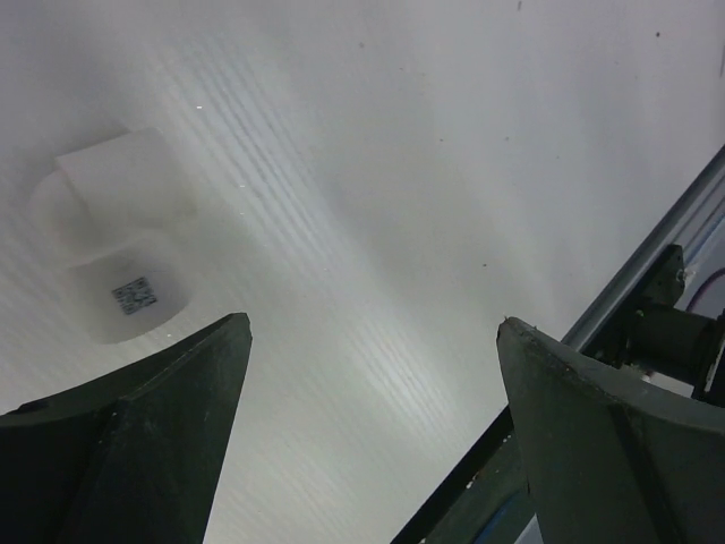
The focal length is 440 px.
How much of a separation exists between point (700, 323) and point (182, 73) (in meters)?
0.435

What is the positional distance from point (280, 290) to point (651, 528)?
0.547 ft

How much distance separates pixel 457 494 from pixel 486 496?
0.119ft

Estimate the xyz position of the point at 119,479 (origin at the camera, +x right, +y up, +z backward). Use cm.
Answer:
(-4.3, -3.6, -7.6)

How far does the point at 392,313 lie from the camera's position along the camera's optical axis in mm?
254

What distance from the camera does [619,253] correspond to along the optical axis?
0.398 metres

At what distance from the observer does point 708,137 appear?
1.470 ft

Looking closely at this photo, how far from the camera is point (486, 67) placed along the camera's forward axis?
9.77 inches

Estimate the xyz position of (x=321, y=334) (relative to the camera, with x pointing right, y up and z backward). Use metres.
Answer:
(-0.024, -0.032, -0.228)

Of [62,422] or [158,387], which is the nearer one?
[62,422]

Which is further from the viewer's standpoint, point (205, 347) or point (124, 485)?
point (205, 347)

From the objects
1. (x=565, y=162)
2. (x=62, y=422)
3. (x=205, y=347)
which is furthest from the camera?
(x=565, y=162)

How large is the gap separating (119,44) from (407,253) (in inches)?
6.32

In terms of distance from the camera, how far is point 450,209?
0.259 meters

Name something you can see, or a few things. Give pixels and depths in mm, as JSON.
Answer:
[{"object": "metal rail", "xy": [630, 270], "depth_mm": 418}]

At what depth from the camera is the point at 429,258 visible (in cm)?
26.0

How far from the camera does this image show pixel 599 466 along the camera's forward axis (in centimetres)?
8.2

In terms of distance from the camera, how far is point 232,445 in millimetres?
214
